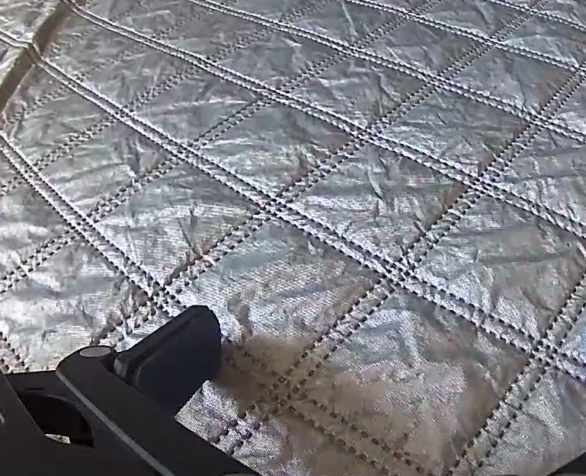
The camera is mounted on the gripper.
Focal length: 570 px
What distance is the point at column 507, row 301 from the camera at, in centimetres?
around 16.1 centimetres
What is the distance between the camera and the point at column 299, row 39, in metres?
around 0.285 metres
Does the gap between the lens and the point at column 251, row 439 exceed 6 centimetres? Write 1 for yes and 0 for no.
1
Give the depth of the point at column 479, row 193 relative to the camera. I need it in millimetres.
around 194 millimetres
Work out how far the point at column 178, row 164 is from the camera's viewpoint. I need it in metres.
around 0.223 metres
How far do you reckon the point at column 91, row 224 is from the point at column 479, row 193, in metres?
around 0.143 metres
